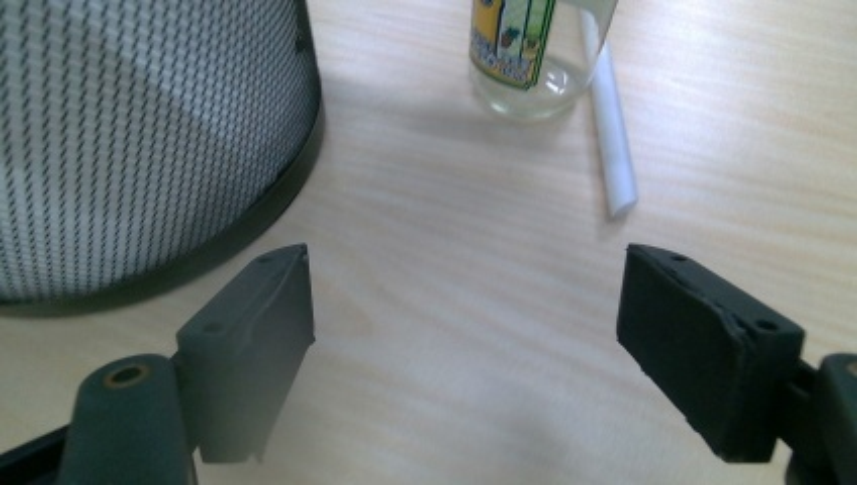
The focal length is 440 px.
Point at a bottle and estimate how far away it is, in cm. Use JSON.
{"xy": [530, 61], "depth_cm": 19.3}
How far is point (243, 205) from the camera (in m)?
0.177
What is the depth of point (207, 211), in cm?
16.5
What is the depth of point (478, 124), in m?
0.222
